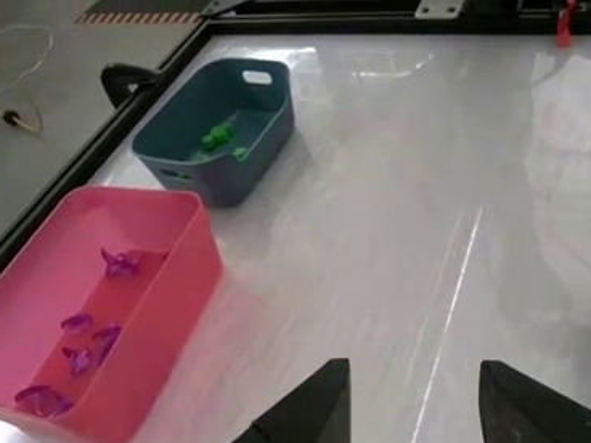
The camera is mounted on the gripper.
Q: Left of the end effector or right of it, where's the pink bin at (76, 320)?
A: Left.
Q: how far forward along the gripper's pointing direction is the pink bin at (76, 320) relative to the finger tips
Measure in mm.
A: Around 275 millimetres.
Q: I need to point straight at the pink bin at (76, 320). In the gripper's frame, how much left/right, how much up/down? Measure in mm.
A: Left: 240 millimetres; down: 103 millimetres.
